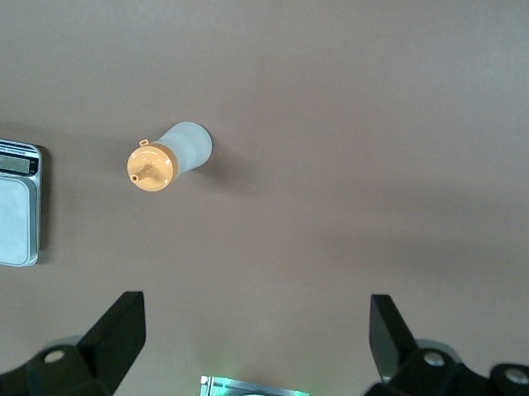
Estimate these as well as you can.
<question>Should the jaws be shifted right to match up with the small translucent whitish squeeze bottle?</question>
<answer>Nope</answer>
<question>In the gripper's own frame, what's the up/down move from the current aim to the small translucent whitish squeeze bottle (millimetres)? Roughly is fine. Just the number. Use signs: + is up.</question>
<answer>+42</answer>
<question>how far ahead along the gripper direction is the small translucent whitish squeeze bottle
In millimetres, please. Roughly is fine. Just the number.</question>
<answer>338</answer>
